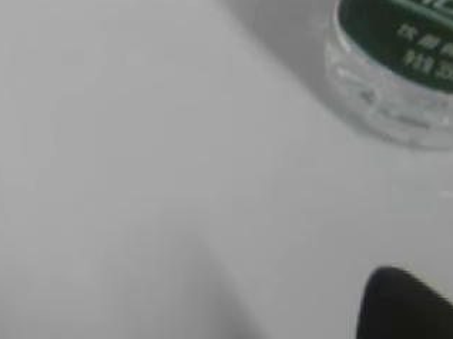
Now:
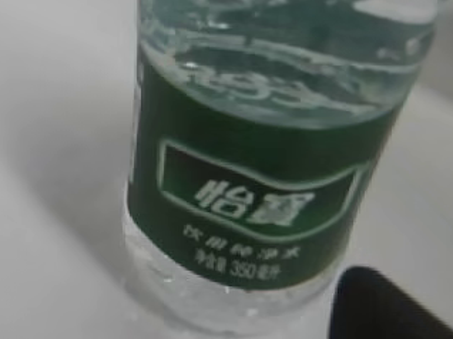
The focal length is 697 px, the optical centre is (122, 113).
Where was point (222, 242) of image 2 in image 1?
[435, 41]
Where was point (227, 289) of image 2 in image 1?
[427, 93]
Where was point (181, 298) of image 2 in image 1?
[378, 104]
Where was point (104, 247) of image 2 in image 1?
[303, 69]
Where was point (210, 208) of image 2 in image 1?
[432, 5]
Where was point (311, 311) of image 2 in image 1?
out of view
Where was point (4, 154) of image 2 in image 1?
out of view
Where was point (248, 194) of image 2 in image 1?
out of view
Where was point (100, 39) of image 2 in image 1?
out of view
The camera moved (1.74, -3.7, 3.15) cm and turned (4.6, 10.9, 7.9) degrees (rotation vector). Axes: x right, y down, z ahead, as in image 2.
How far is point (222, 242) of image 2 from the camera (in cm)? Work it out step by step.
In image 1: (435, 41)
Lens distortion: small
Corrected for the turn = (435, 41) rotated by (-4.6, -10.9, -7.9) degrees = (277, 69)
Shift in y = 69 - 242 = -173 px
Pixels from centre = 69 - 113 = -44 px
Depth = (focal length * move down - pixels from centre * move ahead) / shift = (697 * (-3.7) - (-44) * 3.15) / (-173) = (-2578.9 - (-138.6)) / (-173) = -2440.3 / (-173) = 14.1 cm
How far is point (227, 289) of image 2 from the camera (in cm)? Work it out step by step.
In image 1: (427, 93)
Lens distortion: small
Corrected for the turn = (427, 93) rotated by (-4.6, -10.9, -7.9) degrees = (278, 118)
Shift in y = 118 - 289 = -171 px
Pixels from centre = 118 - 113 = 5 px
Depth = (focal length * move down - pixels from centre * move ahead) / shift = (697 * (-3.7) - 5 * 3.15) / (-171) = (-2578.9 - 15.75) / (-171) = -2594.65 / (-171) = 15.2 cm
